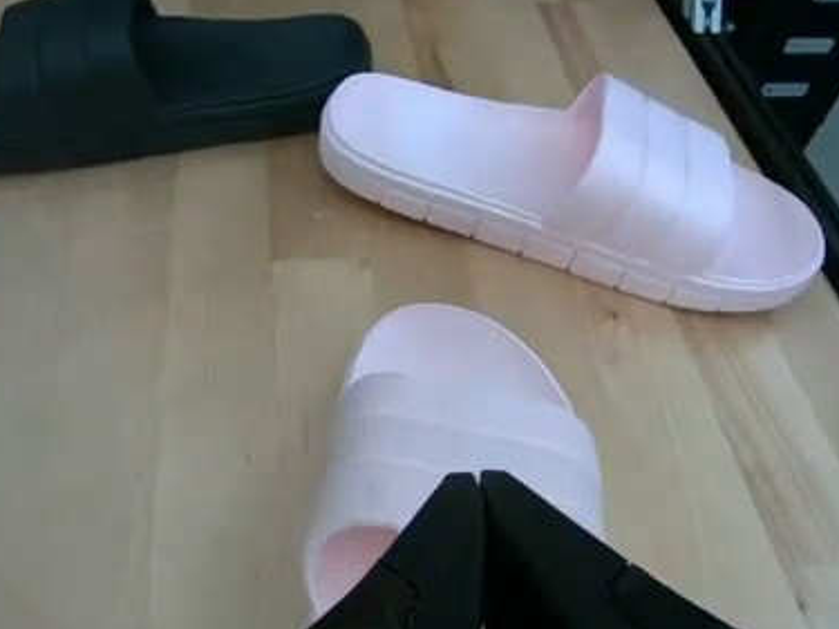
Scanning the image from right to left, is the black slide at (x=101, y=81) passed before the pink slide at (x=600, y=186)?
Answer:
No.
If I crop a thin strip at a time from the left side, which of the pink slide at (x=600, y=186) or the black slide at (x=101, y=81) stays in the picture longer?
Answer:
The pink slide.
